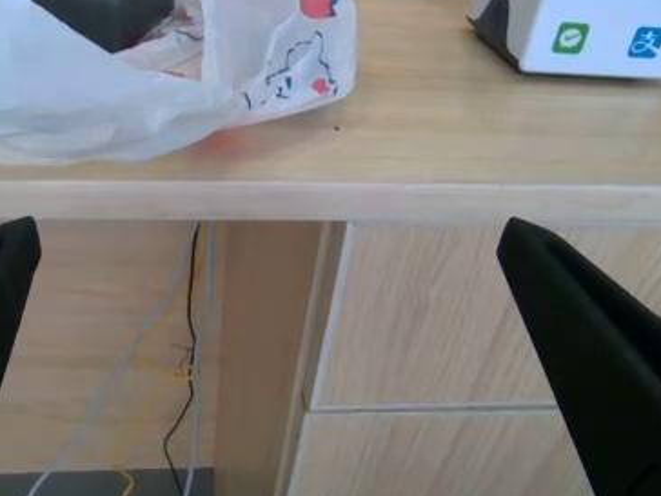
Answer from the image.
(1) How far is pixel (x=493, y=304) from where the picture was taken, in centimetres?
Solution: 33.2
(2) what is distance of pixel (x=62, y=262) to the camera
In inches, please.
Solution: 29.3
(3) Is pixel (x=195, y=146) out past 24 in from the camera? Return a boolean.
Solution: false
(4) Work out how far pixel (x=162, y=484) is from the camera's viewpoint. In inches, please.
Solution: 39.8
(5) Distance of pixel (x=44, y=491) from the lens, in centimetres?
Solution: 96.3
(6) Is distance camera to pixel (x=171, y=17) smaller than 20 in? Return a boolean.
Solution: true
